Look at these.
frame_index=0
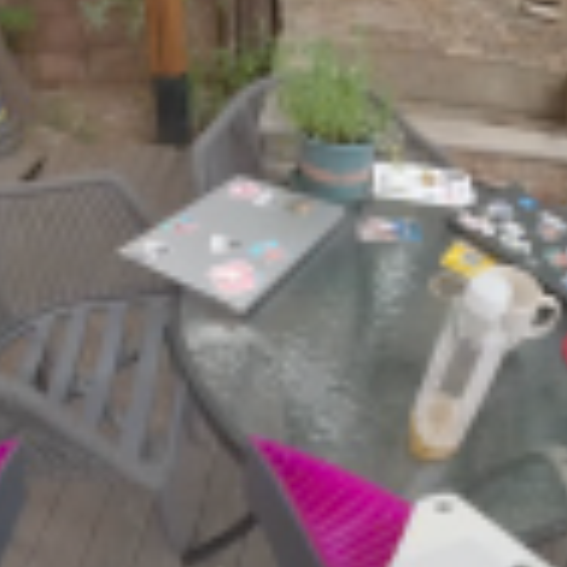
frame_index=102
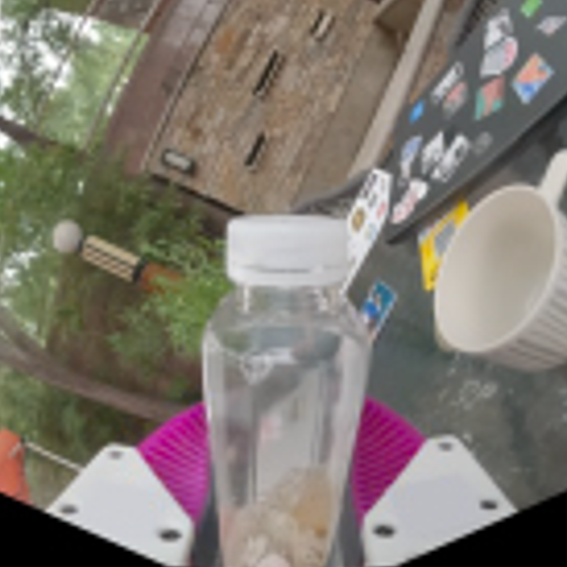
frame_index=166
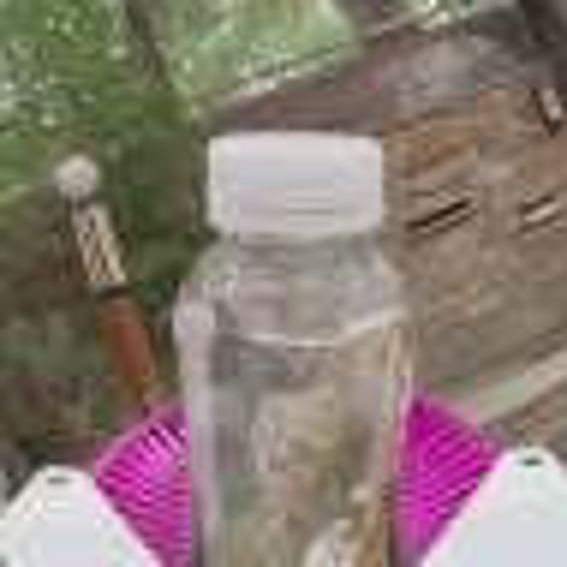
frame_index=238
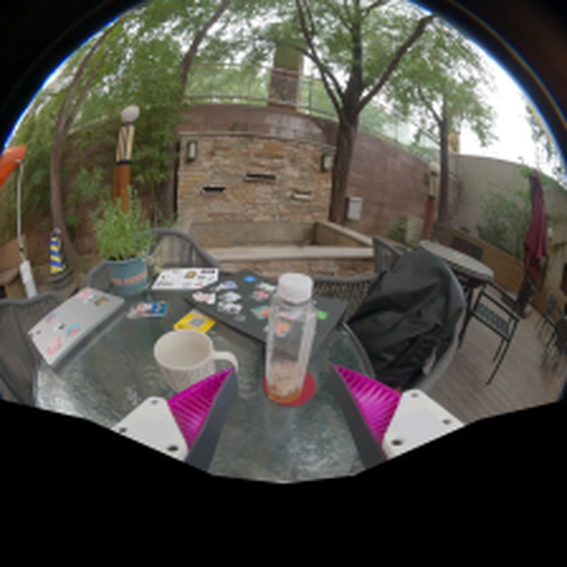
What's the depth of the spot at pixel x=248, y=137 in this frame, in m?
2.69
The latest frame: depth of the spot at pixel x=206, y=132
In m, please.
2.48
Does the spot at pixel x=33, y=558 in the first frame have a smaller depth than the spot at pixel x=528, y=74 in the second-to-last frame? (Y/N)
Y
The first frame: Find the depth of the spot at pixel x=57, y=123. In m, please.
3.08
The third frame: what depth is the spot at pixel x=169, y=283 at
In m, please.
2.77
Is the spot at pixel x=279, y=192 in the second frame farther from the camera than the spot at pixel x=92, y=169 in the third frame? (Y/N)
Y
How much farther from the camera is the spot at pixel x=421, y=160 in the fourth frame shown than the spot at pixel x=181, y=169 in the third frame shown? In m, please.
0.46
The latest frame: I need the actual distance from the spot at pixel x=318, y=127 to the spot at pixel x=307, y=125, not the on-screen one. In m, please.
0.17
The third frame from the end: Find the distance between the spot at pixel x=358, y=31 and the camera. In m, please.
2.60
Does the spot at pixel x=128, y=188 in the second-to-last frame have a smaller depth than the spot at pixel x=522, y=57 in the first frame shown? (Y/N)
Y
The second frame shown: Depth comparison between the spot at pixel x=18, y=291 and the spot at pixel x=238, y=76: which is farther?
spot at pixel x=238, y=76
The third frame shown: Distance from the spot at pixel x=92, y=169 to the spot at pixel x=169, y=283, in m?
0.73
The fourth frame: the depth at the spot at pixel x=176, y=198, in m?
2.76
